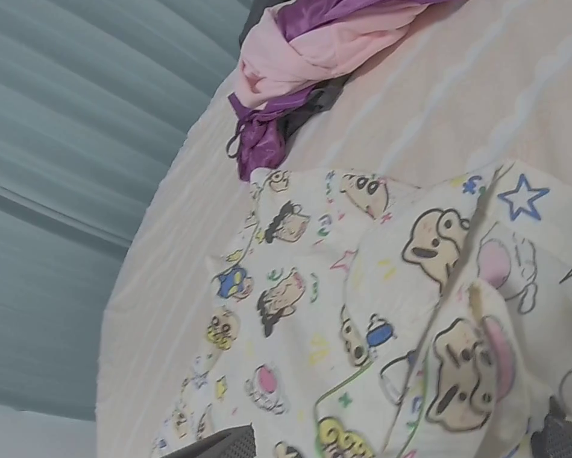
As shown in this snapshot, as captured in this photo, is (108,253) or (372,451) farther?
(108,253)

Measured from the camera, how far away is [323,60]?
309 millimetres

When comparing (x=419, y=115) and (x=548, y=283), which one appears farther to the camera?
(x=419, y=115)

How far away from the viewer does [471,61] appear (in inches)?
7.97

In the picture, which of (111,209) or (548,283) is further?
(111,209)

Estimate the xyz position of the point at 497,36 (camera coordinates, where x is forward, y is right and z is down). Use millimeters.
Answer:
(191, 152, -161)

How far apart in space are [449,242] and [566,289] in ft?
0.20

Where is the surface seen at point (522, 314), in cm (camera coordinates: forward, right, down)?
(10.6, 10.2, 3.6)

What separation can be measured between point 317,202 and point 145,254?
78.0cm

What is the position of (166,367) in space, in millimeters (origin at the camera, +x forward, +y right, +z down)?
(450, -189, 196)

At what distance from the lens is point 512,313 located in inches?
4.35

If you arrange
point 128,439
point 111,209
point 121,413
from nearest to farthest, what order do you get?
point 128,439, point 121,413, point 111,209

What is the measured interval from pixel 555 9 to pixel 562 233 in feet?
0.65

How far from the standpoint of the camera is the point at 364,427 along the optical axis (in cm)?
14.5

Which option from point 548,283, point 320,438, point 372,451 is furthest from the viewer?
point 320,438

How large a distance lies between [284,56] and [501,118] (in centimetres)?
23.9

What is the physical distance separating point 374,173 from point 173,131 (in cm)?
143.2

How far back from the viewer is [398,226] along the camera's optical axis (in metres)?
0.17

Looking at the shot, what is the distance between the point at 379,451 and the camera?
132 millimetres

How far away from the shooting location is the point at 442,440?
0.10 metres

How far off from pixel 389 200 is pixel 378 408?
0.12 meters

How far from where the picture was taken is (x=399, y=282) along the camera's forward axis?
156mm

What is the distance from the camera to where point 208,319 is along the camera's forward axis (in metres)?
0.37
